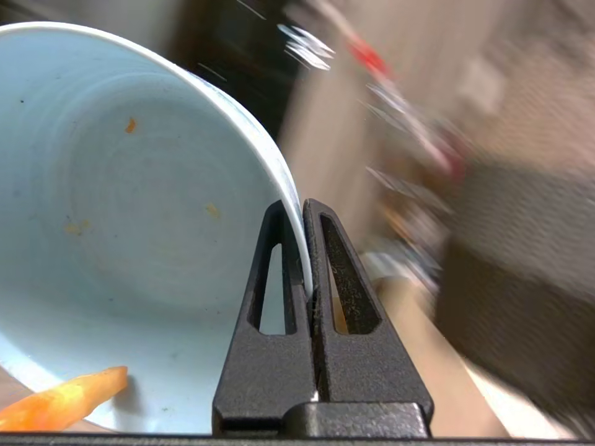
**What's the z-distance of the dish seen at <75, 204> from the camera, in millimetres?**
That's 172 millimetres.

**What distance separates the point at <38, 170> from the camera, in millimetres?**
156 millimetres from the camera.

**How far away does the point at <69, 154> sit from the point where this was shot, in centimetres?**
About 16.0 centimetres from the camera.

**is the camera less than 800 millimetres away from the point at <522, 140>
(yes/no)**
Yes.

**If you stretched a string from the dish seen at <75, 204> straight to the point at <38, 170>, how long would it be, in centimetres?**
2.2 centimetres

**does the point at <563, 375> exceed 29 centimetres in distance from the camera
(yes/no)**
Yes.

